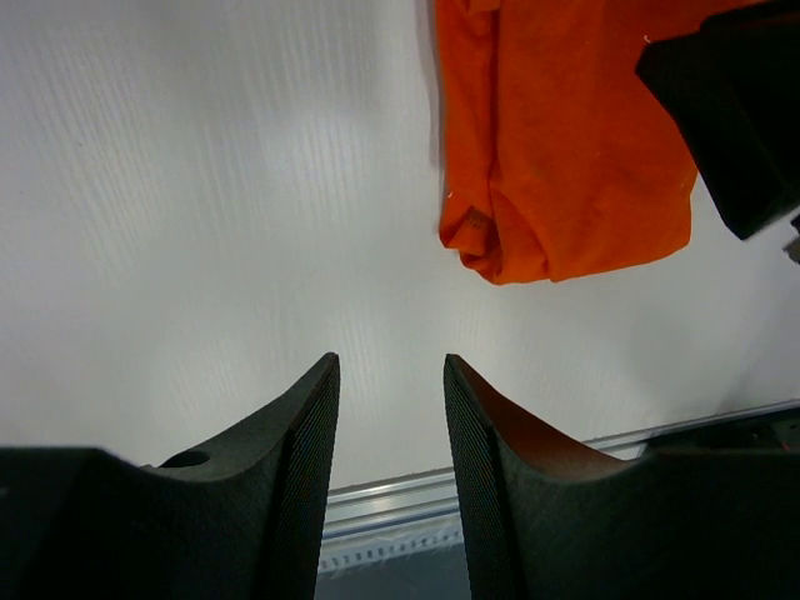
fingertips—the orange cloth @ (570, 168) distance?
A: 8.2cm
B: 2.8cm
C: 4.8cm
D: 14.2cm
D

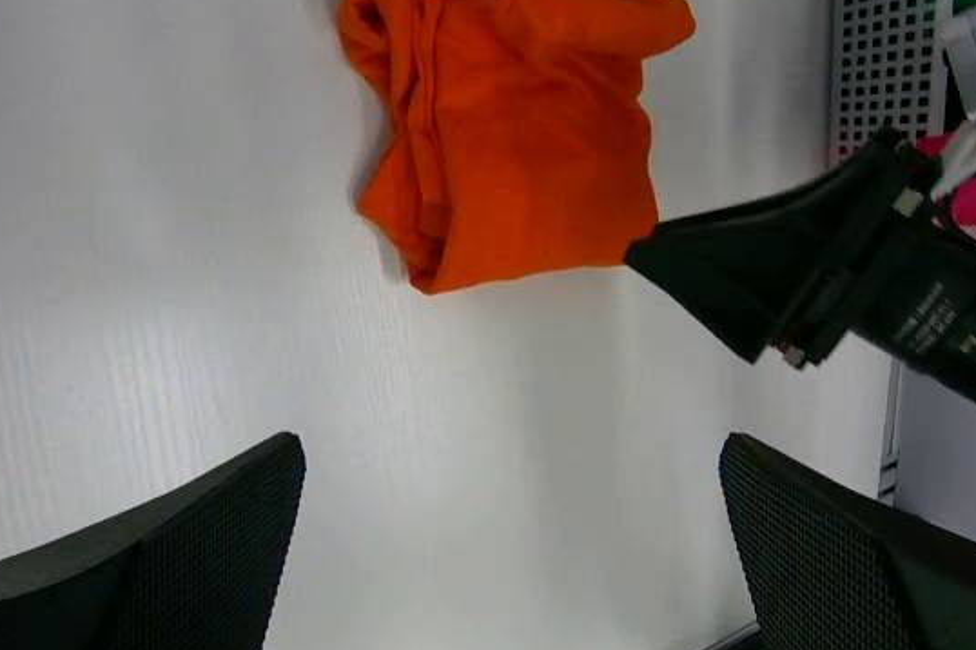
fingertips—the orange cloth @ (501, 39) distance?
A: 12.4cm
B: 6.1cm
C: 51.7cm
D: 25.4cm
D

